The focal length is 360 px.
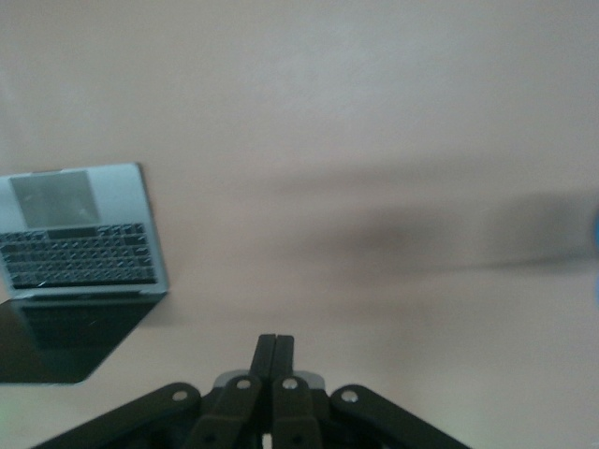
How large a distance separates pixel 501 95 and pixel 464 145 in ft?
0.234

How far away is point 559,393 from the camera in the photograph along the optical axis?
0.563m

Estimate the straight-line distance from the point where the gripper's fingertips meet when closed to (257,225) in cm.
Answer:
38.4

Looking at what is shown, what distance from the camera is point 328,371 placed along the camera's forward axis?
60.3 cm

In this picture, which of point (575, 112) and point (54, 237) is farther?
point (54, 237)

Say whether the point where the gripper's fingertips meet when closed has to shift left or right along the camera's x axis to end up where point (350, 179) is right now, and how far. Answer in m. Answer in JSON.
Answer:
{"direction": "right", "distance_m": 0.078}

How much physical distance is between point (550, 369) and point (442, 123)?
1.367 ft

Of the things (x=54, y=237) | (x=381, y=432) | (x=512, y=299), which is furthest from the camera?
(x=54, y=237)

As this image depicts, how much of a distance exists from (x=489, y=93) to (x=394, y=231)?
21.3cm

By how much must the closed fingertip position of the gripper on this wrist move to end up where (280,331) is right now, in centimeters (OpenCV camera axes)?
(-2.4, 11.3, 42.7)

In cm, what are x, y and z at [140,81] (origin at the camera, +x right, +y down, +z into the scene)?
(-22.2, -19.9, 49.7)

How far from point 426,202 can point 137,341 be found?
535 millimetres

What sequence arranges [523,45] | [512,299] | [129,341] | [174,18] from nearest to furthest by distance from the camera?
[523,45] → [174,18] → [512,299] → [129,341]

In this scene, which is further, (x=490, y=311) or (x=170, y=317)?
(x=170, y=317)

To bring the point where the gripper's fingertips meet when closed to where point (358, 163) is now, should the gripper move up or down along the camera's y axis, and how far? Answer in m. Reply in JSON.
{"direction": "up", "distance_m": 0.145}

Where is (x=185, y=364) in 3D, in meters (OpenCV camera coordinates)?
(-0.205, 0.244, 0.635)

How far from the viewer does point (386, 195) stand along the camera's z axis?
1.649 ft

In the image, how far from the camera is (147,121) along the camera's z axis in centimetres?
51.2

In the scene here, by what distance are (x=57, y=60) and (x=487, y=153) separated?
600 mm

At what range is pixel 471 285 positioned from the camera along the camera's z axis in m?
0.528

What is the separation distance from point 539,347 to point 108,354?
612 mm

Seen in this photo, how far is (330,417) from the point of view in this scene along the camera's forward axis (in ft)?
0.357

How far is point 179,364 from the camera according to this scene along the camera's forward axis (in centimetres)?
63.7

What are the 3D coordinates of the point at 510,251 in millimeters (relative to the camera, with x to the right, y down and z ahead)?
(293, 35, 505)

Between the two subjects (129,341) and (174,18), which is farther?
(129,341)

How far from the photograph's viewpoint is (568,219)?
1.583 feet

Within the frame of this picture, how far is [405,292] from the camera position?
1.782 ft
